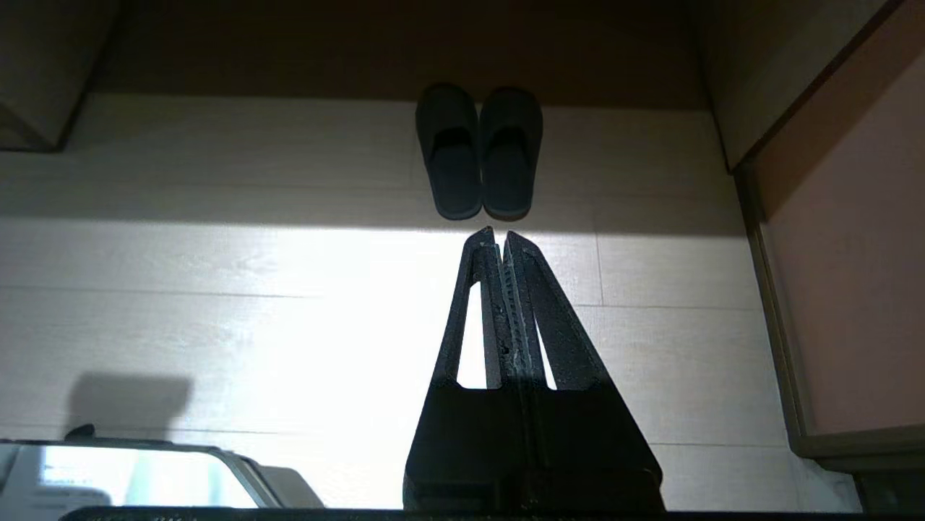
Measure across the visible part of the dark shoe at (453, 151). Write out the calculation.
Actual size ≈ 9.0 cm
Edge pixels: (423, 153), (475, 150)
Size in the image = √((475 − 423)² + (153 − 150)²) = 52 px
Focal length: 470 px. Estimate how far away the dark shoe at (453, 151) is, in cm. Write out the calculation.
Distance from the camera = focal length × actual size / size in the image = 470 × 9.0 / 52 = 81.3 cm
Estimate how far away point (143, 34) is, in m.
0.915
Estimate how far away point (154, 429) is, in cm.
63.4
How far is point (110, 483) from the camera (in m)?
0.389
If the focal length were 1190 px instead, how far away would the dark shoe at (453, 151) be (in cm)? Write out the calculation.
Distance from the camera = focal length × actual size / size in the image = 1190 × 9.0 / 52 = 206.0 cm
